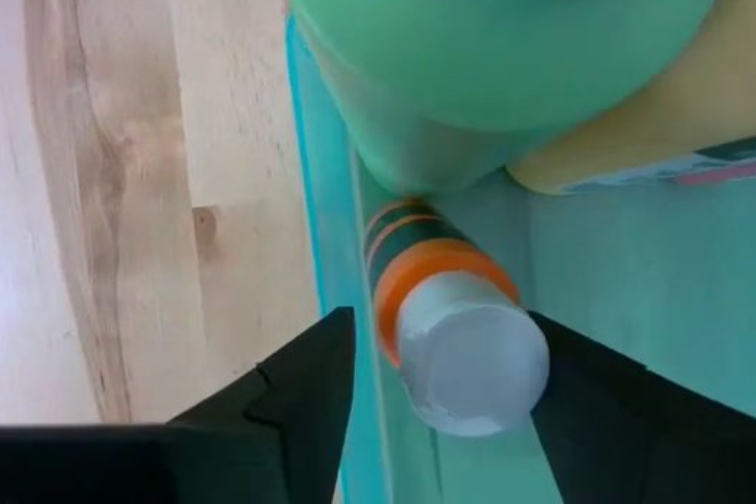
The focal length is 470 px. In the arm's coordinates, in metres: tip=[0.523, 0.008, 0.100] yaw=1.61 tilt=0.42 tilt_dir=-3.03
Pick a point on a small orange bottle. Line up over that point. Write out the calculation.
Small orange bottle: at (455, 330)
Where the gripper would land: (437, 329)
Error right in the picture ~ 0.000 m
Error up in the picture ~ 0.003 m
Picture right, in the arm's axes = (cos(yaw), sin(yaw)) = (cos(1.61), sin(1.61)) = (-0.039, 0.999)
Picture up, in the arm's axes = (-sin(yaw), cos(yaw)) = (-0.999, -0.039)
Move = error right * picture right + error up * picture up = 0.000 * (-0.039, 0.999) + 0.003 * (-0.999, -0.039) = (-0.003, 0.000) m
Goal = tip + move = (0.523, 0.008) + (-0.003, 0.000) = (0.520, 0.008) m
Distance to move = sqrt((-0.003)**2 + 0.000**2) = 0.003 m
Lined up already (within 0.02 m)? 0.003 < 0.02, so yes
